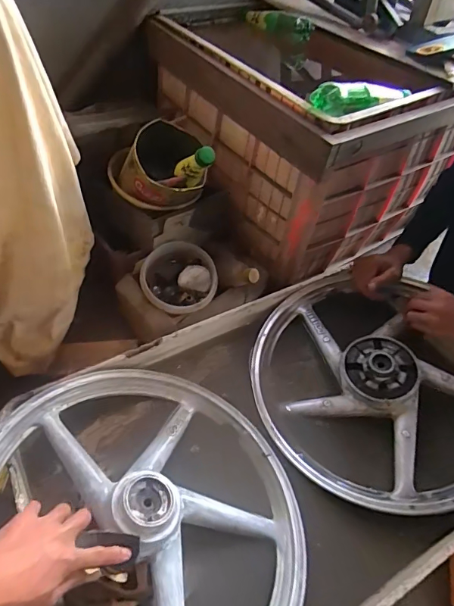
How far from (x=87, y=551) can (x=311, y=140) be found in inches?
25.15

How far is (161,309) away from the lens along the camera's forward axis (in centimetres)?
81.2

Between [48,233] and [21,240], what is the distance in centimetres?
4.5

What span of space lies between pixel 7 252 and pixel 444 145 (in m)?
0.97

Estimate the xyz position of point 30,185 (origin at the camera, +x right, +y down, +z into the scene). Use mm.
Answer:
(-300, -179, 626)

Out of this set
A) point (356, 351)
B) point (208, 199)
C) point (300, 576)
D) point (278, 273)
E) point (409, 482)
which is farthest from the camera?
point (278, 273)

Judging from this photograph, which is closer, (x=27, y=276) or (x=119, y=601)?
(x=119, y=601)

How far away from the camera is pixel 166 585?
51.8 centimetres

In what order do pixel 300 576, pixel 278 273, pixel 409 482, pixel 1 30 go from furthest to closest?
pixel 278 273, pixel 409 482, pixel 300 576, pixel 1 30

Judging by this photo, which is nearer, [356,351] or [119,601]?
[119,601]

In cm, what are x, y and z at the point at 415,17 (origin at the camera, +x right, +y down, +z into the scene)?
(42.1, -64.0, 92.6)

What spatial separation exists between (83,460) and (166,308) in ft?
1.01

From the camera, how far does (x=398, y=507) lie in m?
0.64

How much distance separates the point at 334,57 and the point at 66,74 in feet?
2.12

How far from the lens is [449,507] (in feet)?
2.05

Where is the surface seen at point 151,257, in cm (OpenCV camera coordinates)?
(-15.1, -9.3, 83.2)

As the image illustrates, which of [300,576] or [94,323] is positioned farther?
[94,323]

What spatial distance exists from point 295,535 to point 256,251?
0.59m

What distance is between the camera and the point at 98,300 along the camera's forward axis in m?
0.89

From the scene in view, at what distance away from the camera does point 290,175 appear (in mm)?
798

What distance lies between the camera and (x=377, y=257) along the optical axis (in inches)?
33.44

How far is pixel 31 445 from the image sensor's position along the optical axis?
0.71 m

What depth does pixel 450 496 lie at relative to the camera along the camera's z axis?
25.04 inches
